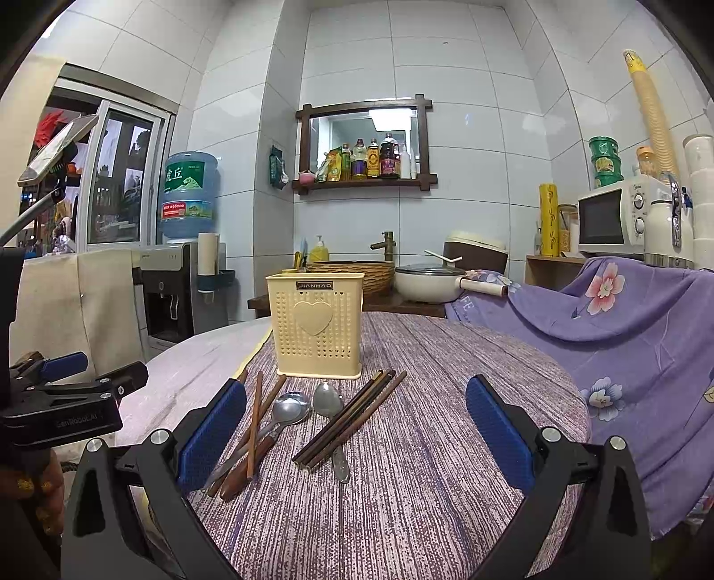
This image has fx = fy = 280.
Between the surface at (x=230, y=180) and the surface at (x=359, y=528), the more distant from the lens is the surface at (x=230, y=180).
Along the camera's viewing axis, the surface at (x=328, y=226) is 1.45 metres out.
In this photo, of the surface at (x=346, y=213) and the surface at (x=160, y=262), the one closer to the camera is the surface at (x=160, y=262).
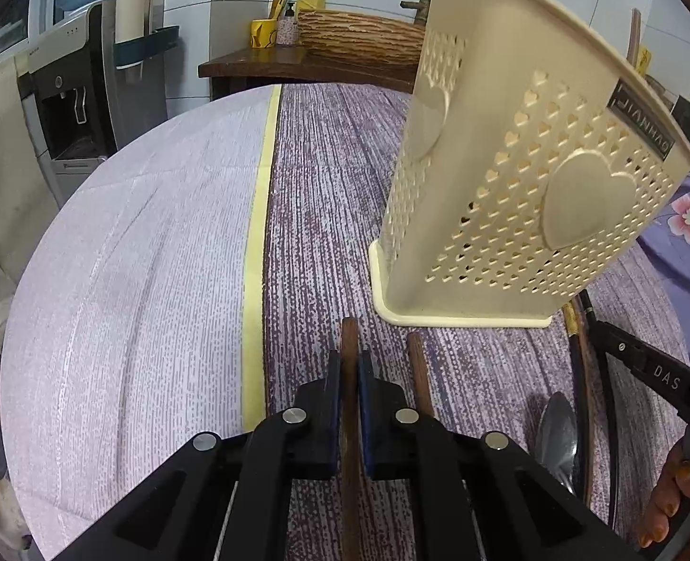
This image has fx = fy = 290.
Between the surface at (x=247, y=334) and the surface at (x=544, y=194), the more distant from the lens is the surface at (x=247, y=334).
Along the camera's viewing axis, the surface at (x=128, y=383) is 0.11 metres out.
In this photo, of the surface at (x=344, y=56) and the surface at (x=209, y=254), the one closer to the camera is the surface at (x=209, y=254).
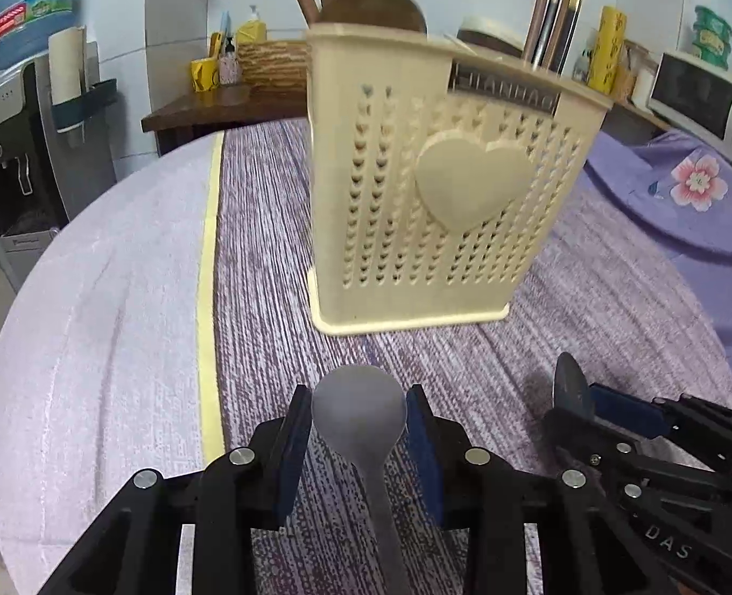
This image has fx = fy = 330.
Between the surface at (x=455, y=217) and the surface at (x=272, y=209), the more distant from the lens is the surface at (x=272, y=209).
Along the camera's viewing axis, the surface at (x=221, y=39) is 0.74 metres out.
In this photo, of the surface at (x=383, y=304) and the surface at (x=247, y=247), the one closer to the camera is the surface at (x=383, y=304).
